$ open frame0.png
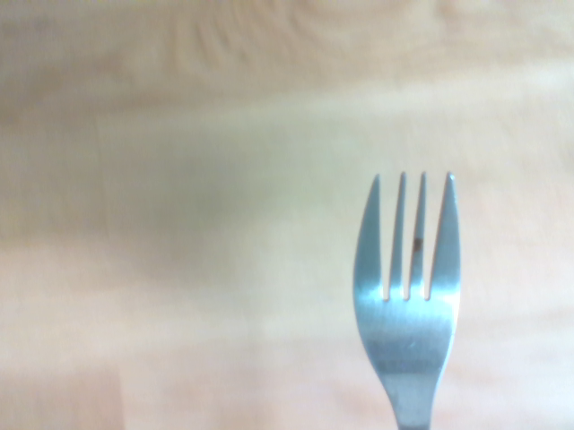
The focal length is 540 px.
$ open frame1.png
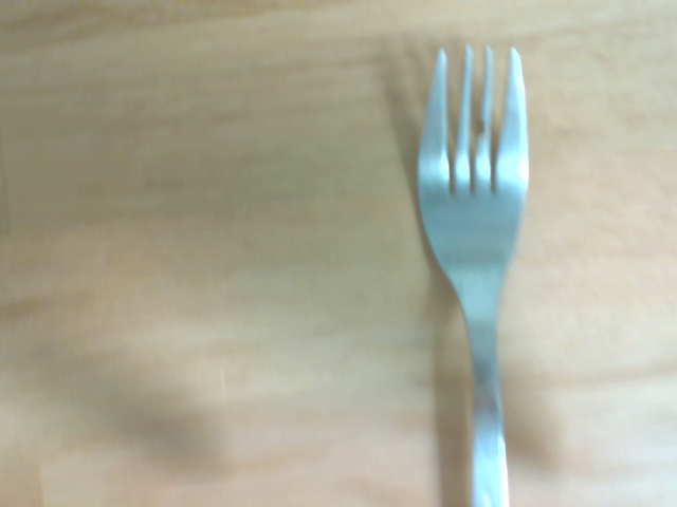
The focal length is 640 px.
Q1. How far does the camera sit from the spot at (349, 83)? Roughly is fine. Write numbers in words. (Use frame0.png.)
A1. Two hundred twenty-six millimetres

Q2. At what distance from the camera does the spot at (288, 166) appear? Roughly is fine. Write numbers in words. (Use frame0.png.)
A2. Two hundred twenty-five millimetres

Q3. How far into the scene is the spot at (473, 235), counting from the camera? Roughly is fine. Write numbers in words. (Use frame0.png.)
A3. Two hundred twenty-one millimetres

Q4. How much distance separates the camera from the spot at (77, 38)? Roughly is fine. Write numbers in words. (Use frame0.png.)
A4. Two hundred thirty-three millimetres

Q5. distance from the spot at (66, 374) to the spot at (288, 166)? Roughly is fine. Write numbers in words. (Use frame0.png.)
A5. One hundred twenty-five millimetres

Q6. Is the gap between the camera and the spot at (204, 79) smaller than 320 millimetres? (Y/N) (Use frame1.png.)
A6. Y

